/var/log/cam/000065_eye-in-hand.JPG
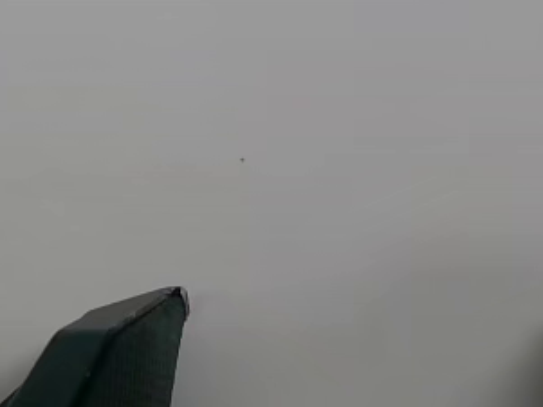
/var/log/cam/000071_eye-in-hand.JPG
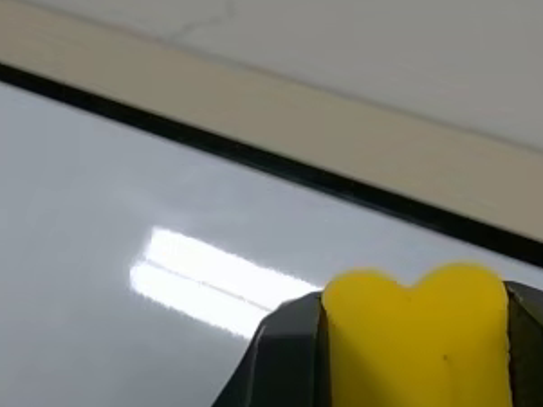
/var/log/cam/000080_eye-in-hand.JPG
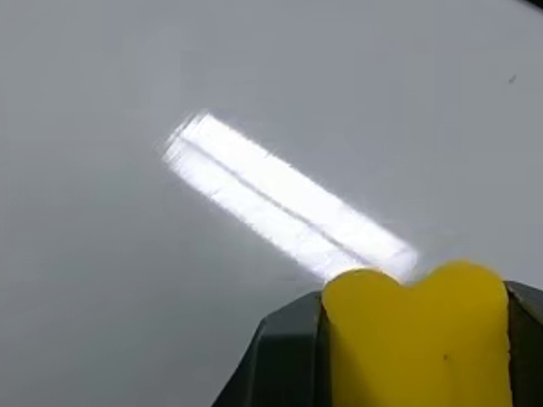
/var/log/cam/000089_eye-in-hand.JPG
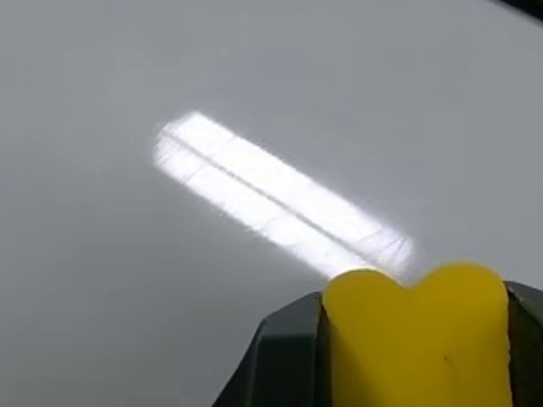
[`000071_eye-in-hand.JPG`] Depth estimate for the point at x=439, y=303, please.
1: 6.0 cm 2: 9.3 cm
2

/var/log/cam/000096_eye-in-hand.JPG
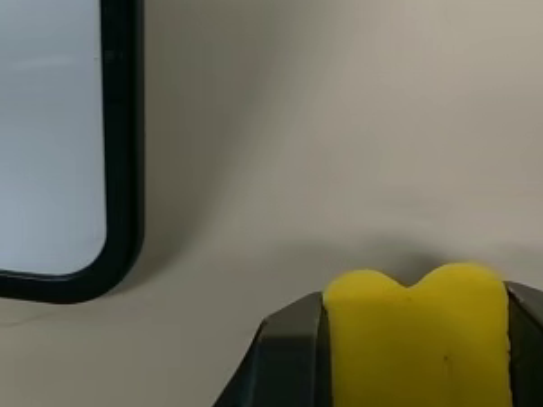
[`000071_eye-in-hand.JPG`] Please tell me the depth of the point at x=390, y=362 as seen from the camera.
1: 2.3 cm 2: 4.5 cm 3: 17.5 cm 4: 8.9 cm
4

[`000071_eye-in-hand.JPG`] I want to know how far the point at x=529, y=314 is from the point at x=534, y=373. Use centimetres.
0.8 cm

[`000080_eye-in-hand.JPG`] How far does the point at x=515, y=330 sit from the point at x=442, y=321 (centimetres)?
0.9 cm

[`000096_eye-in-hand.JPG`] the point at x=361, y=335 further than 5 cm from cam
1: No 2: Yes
2

